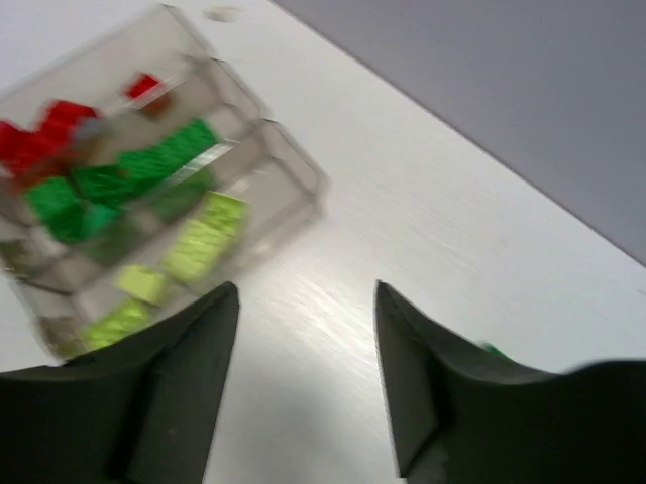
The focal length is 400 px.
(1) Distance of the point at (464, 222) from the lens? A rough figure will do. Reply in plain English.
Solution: The estimated depth of the point at (464, 222) from the camera is 365 mm.
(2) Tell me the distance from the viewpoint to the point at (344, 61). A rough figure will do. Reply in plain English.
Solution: The point at (344, 61) is at a depth of 416 mm.
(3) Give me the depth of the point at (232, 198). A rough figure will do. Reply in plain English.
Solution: The distance from the camera to the point at (232, 198) is 341 mm.
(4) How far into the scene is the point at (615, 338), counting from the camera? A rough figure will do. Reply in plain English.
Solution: The range from the camera to the point at (615, 338) is 335 mm.
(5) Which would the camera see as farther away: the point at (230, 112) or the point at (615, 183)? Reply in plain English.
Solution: Of the point at (230, 112) and the point at (615, 183), the one with the larger depth is the point at (230, 112).
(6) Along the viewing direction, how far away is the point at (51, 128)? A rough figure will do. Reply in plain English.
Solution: The depth at the point at (51, 128) is 340 mm.
